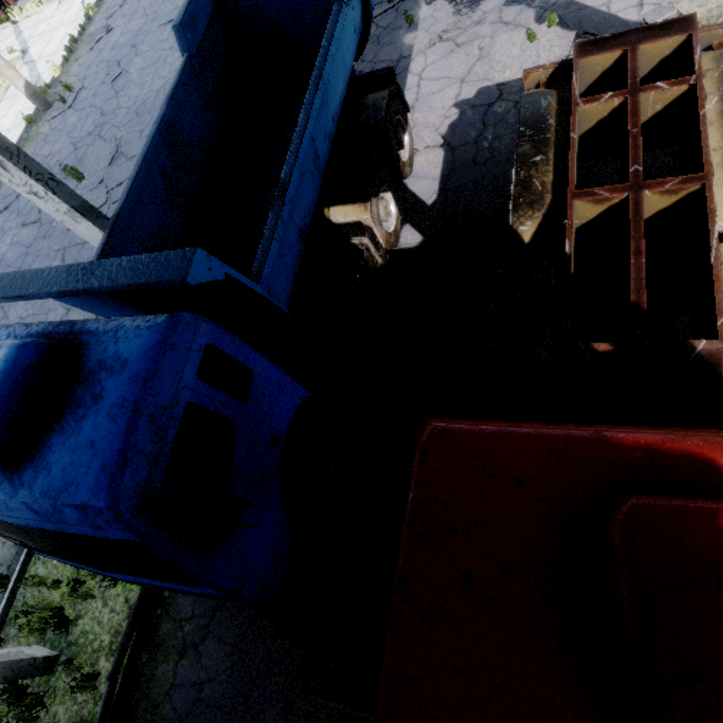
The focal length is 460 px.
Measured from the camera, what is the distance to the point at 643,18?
26.8ft

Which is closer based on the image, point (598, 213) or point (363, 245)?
point (598, 213)

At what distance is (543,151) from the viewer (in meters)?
5.98

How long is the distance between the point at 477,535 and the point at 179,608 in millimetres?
6513

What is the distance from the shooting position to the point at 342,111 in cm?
787

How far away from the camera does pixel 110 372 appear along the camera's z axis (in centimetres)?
387

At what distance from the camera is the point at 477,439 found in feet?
7.93

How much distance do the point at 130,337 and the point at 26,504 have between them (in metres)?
1.51

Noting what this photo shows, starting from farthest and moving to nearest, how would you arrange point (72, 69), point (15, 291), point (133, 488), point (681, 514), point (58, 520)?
1. point (72, 69)
2. point (15, 291)
3. point (58, 520)
4. point (133, 488)
5. point (681, 514)

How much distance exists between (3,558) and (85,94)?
49.3 feet

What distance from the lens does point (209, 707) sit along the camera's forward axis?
20.0 feet

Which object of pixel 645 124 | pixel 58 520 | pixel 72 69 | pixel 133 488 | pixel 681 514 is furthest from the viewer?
pixel 72 69

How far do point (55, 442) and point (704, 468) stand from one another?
4.36 m

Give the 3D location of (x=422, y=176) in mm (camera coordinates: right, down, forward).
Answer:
(1180, -3396, 8768)

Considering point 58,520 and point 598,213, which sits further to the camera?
point 598,213

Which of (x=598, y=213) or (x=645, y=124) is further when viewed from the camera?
(x=645, y=124)

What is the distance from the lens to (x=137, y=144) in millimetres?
13814

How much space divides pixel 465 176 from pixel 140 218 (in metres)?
5.29

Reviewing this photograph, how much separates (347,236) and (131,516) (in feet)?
15.2

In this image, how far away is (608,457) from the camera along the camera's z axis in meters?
2.10

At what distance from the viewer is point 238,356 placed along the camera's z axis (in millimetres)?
4415

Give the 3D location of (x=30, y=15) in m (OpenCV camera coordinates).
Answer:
(-14.68, -15.41, 23.24)

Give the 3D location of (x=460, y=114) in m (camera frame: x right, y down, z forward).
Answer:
(1.93, -4.68, 9.06)
